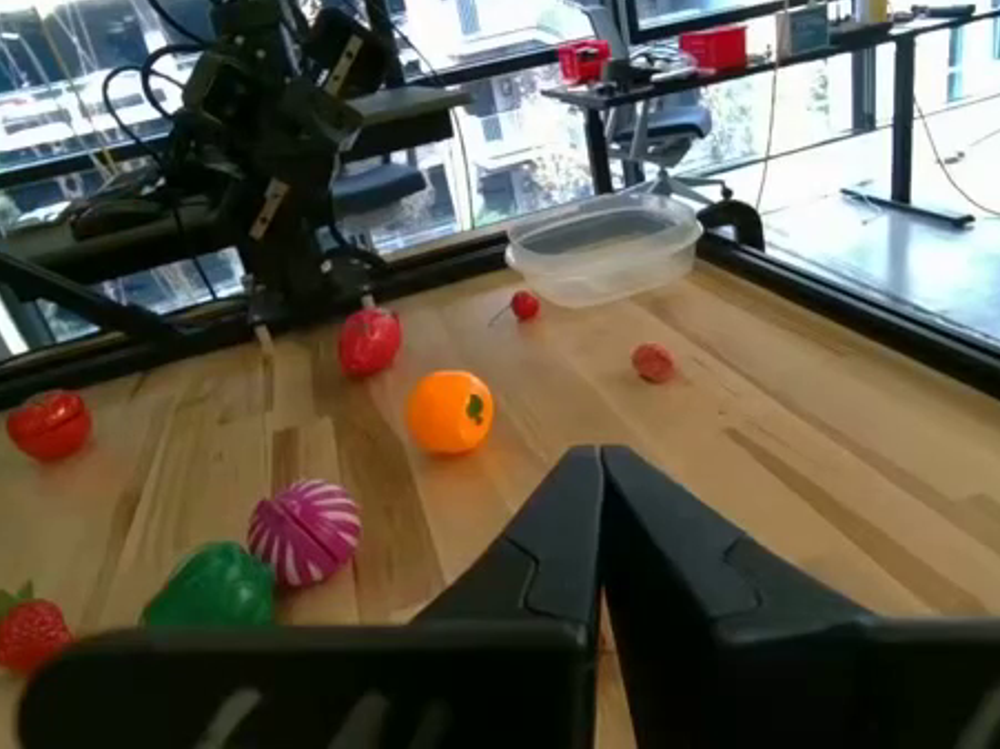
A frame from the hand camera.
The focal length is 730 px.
Query: Suppose the strawberry seen at [18, 637] is centered in the frame; which way should the camera turn to center the orange seen at [451, 402] instead, right or left?
Result: Right
Query: Pulling a blind down over this picture from the top, which disappears first: the strawberry seen at [18, 637] or the orange seen at [451, 402]?
Result: The orange
Query: If you number the objects in this photo along a horizontal line so that the orange seen at [451, 402] gets a larger number than the smooth green pepper seen at [216, 594], do you start counting from the right or left?
Result: Left
Query: As the camera sees it, on which side, left or right, is the smooth green pepper seen at [216, 594] free to be touched without a sideways swipe also catching the strawberry seen at [18, 637]?
Result: Right
